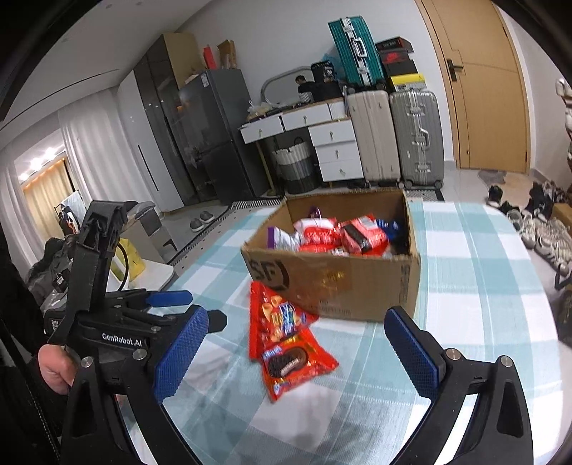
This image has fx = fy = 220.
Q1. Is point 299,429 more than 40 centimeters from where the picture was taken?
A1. no

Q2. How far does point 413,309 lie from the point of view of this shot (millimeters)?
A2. The depth is 232 millimeters.

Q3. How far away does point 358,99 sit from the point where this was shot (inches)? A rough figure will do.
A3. 57 inches, roughly.

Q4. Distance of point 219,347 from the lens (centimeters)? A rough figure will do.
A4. That's 30 centimeters.

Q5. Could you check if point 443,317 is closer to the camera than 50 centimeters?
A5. yes

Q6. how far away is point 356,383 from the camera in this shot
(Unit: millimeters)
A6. 209 millimeters from the camera.

